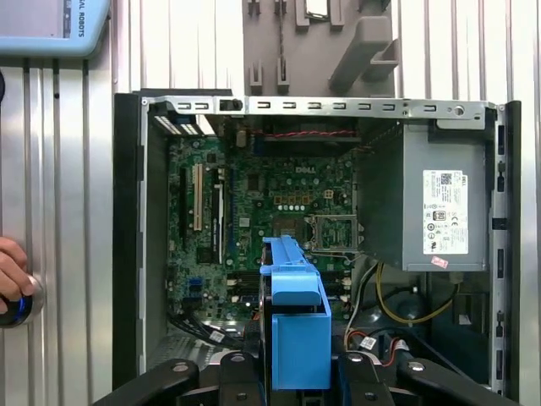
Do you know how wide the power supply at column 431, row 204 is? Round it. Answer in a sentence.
Edge to edge, the power supply at column 431, row 204 spans 6 inches.
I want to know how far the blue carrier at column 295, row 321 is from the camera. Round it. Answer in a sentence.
Measured from the camera, the blue carrier at column 295, row 321 is 5 inches away.
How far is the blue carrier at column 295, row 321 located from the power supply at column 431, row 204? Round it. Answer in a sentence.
The power supply at column 431, row 204 lies at a distance from the blue carrier at column 295, row 321 of about 9 inches.
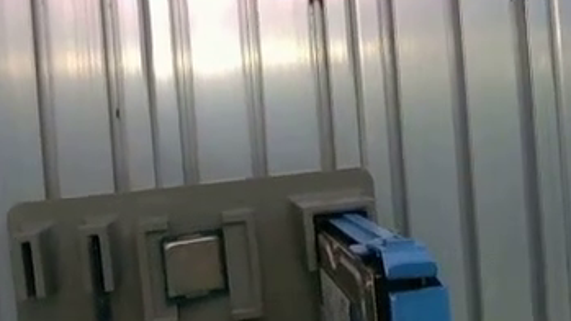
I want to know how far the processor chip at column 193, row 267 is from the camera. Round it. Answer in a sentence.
Measured from the camera, the processor chip at column 193, row 267 is 14 inches away.
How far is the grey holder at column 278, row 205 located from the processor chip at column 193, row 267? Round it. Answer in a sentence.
The processor chip at column 193, row 267 lies at a distance from the grey holder at column 278, row 205 of about 2 inches.
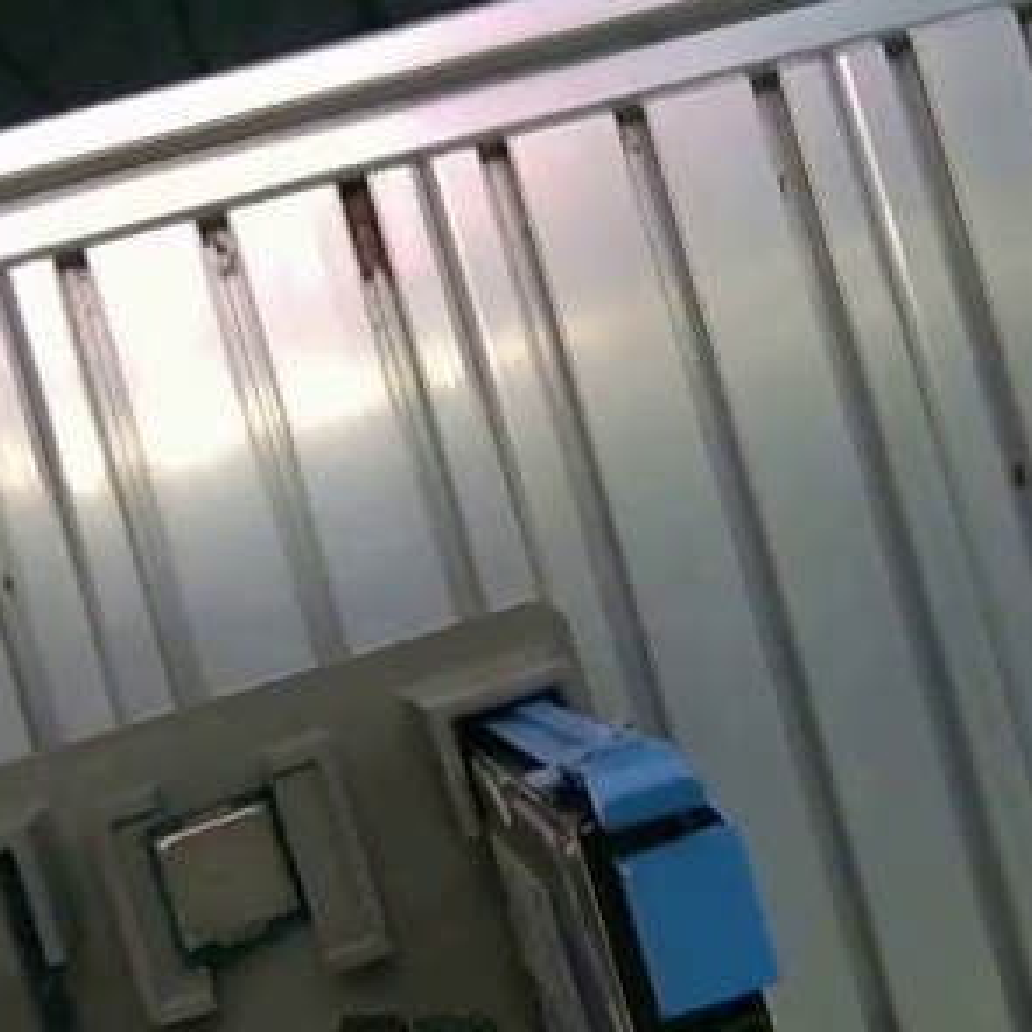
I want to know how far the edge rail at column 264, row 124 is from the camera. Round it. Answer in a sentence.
Measured from the camera, the edge rail at column 264, row 124 is 15 inches away.
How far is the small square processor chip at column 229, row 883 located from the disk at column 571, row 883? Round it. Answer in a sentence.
The disk at column 571, row 883 lies at a distance from the small square processor chip at column 229, row 883 of about 6 inches.
